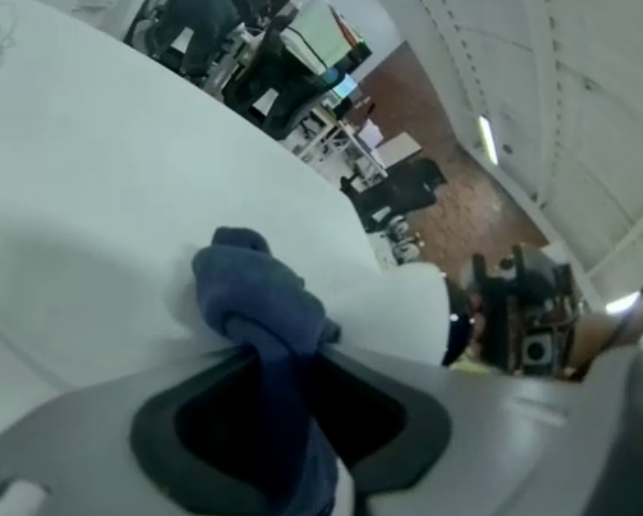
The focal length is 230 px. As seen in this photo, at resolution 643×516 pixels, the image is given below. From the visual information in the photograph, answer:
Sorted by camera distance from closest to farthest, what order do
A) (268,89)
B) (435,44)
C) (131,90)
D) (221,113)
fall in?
(131,90) < (221,113) < (268,89) < (435,44)

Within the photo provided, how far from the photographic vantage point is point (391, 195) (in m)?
1.804

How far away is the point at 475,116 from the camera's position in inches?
140.16

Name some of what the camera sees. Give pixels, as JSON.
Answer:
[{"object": "dark blue cloth", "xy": [254, 293]}]

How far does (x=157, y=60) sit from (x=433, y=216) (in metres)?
5.189

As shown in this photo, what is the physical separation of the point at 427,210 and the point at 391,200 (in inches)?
140.94

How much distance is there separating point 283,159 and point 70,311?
0.344m

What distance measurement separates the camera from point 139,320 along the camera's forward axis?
0.091 m

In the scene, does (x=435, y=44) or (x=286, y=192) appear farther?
(x=435, y=44)

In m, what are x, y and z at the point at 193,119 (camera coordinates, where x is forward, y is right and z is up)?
(0.210, -0.144, 0.161)

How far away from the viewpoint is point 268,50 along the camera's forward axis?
37.29 inches

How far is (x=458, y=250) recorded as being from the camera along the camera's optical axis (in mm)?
4326

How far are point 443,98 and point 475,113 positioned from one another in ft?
2.113

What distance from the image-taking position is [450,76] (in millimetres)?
2978

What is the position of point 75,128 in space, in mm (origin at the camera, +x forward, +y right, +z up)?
(89, -171, 90)

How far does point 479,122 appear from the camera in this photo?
3601mm

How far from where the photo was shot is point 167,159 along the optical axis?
154 millimetres

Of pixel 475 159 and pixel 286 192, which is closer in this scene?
pixel 286 192
